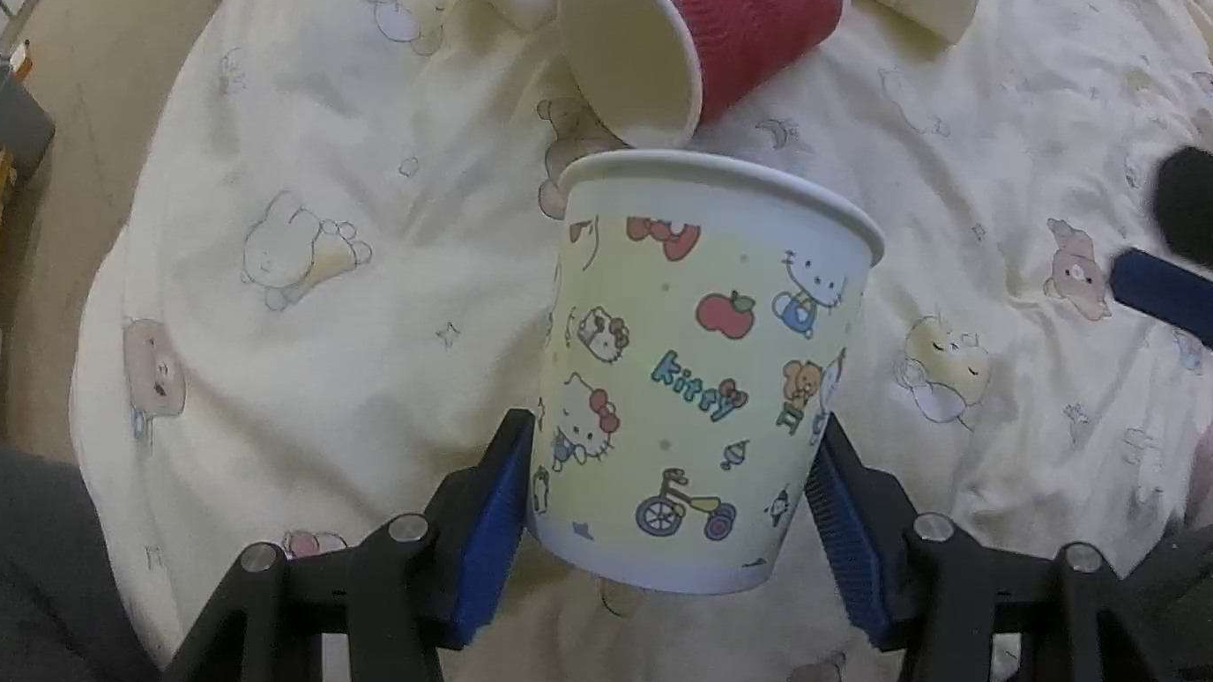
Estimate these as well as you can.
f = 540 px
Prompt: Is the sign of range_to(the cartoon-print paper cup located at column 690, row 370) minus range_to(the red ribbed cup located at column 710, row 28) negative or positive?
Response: Negative.

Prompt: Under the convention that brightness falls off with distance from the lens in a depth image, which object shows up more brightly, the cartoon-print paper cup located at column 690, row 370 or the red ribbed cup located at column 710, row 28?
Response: The cartoon-print paper cup.

